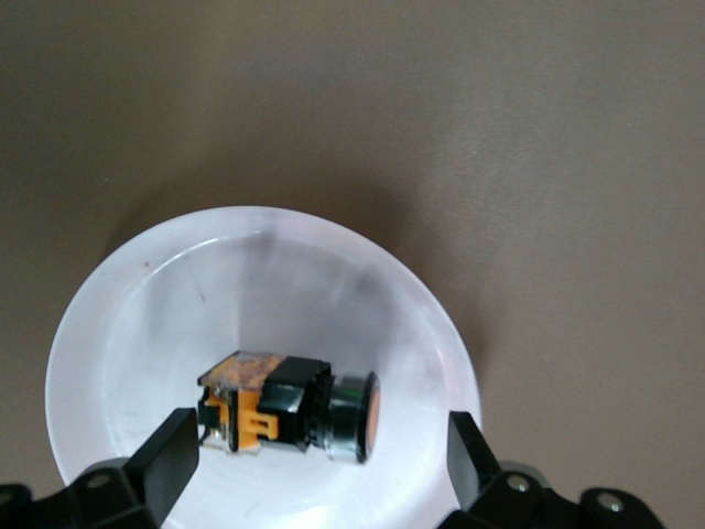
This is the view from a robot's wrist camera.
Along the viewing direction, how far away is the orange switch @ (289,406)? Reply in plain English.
About 157 millimetres.
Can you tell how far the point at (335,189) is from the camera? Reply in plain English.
About 179 millimetres from the camera.
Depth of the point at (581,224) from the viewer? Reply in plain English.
Somewhere near 175 millimetres.
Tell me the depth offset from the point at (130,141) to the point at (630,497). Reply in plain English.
I'd say -83 millimetres.
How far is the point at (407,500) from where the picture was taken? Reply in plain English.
About 194 millimetres from the camera.
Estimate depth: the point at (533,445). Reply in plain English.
Approximately 194 millimetres.
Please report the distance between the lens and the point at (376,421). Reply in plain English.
175 millimetres from the camera.
